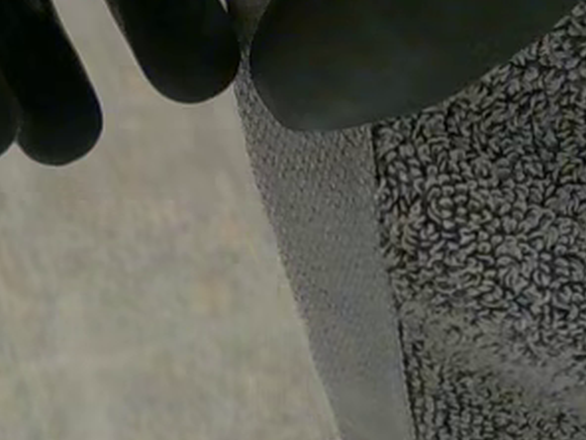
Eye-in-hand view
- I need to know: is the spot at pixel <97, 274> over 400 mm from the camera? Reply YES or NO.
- YES.
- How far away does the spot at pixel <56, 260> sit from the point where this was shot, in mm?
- About 626 mm.
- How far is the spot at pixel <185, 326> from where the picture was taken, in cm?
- That's 64.5 cm.
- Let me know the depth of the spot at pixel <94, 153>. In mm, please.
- It's roughly 624 mm from the lens.
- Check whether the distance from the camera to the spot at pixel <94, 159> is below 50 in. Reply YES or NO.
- YES.
